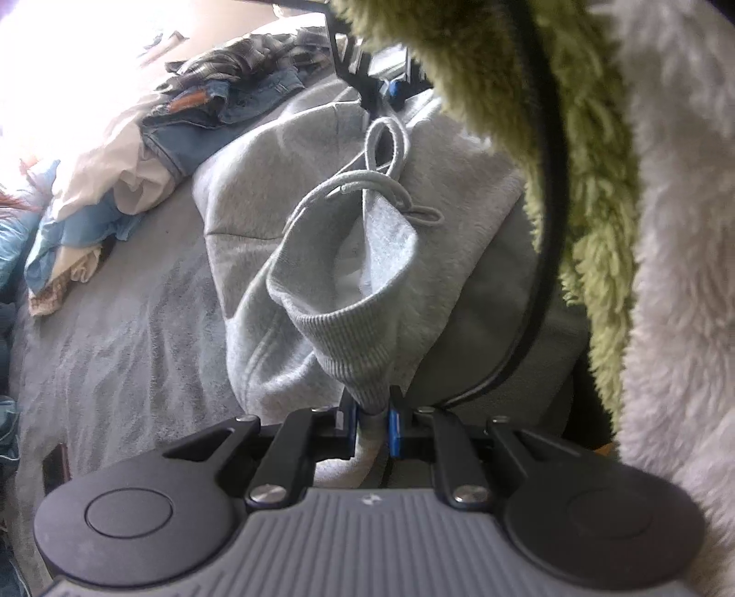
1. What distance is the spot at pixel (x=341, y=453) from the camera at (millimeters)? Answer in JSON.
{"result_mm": 98}
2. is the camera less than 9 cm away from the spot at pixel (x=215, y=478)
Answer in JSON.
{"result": true}
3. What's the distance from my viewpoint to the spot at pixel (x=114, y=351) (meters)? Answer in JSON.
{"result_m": 0.349}
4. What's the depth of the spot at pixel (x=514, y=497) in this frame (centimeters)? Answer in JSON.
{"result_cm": 5.7}
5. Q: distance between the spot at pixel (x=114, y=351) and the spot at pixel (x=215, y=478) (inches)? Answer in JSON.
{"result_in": 16.2}
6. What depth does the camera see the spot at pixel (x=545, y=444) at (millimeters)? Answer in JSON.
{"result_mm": 78}
